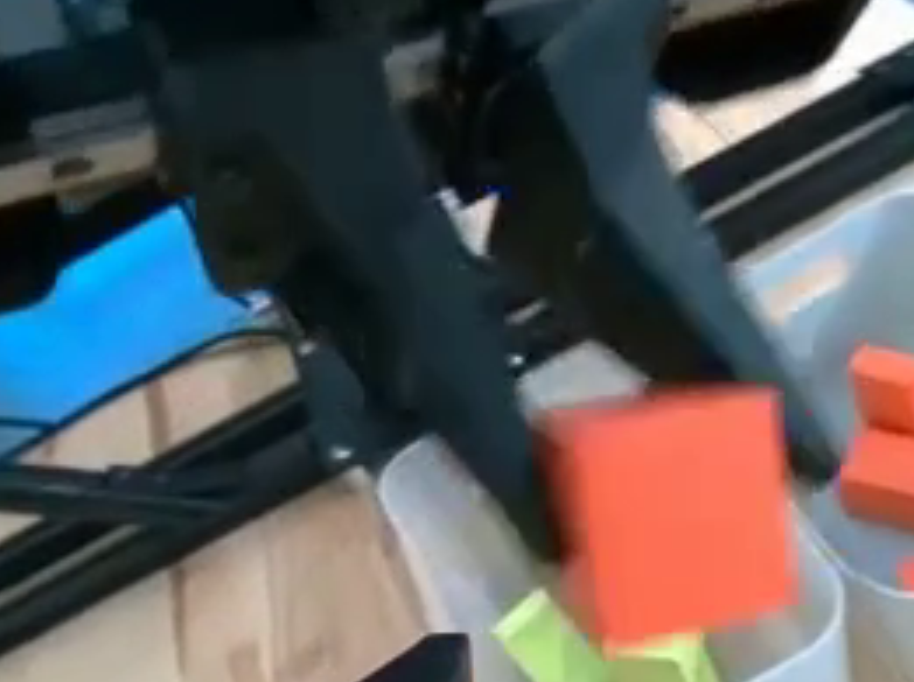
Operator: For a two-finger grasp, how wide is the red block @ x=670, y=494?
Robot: 3.3 centimeters
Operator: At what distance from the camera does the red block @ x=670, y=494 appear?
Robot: 15.9 centimeters
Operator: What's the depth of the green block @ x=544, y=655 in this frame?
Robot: 48.7 centimeters
